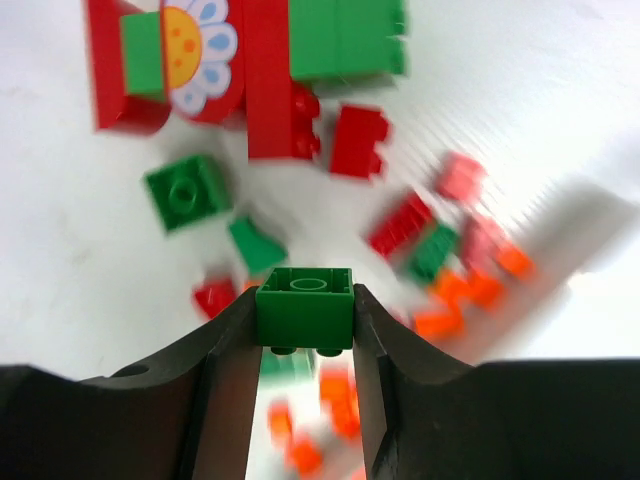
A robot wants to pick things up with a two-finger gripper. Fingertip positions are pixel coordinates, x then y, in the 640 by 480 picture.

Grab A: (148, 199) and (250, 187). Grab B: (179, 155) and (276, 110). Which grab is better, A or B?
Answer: A

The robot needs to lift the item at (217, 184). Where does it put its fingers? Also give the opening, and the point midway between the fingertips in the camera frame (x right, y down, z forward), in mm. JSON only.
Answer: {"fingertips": [[152, 211], [244, 173]], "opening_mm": 55, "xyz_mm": [-66, -26, 207]}

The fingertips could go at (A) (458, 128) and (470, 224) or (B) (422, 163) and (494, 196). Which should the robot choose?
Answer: B

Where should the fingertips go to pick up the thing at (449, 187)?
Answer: [[422, 161], [494, 198]]

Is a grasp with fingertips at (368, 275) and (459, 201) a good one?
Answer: No

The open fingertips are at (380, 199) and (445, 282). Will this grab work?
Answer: Yes

